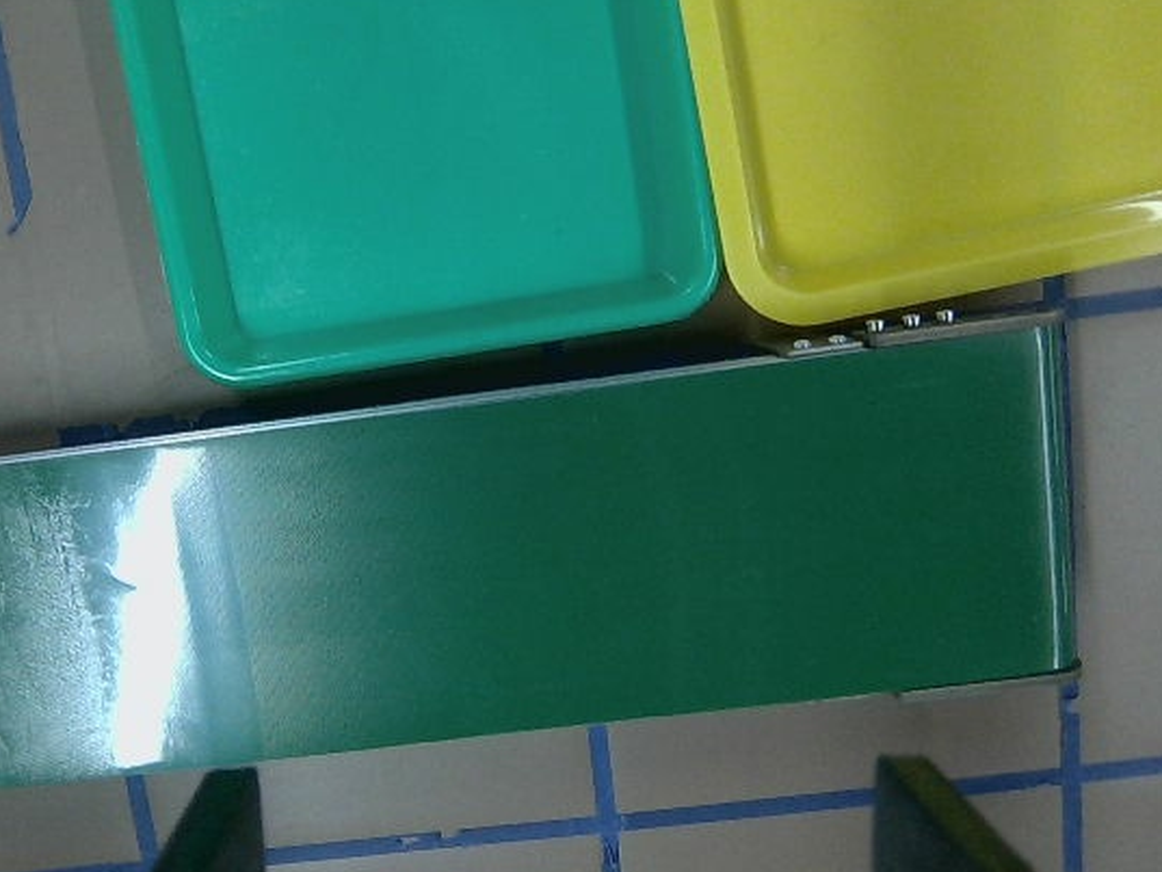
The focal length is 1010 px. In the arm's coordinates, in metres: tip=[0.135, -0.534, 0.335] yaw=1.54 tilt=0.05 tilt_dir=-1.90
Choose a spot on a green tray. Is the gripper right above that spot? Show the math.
Green tray: at (418, 120)
Spot straight below the gripper: (544, 495)
Offset right in the image ~ -0.054 m
Offset up in the image ~ 0.168 m
Image right, in the arm's axes = (cos(yaw), sin(yaw)) = (cos(1.54), sin(1.54)) = (0.031, 1.000)
Image up, in the arm's axes = (-sin(yaw), cos(yaw)) = (-1.000, 0.031)
Move = offset right * image right + offset up * image up = -0.054 * (0.031, 1.000) + 0.168 * (-1.000, 0.031) = (-0.170, -0.049) m
New position = tip + move = (0.135, -0.534) + (-0.170, -0.049) = (-0.035, -0.583) m
Distance to move = sqrt((-0.170)**2 + (-0.049)**2) = 0.177 m
Lined up (within 0.02 m)? 0.177 >= 0.02, so no
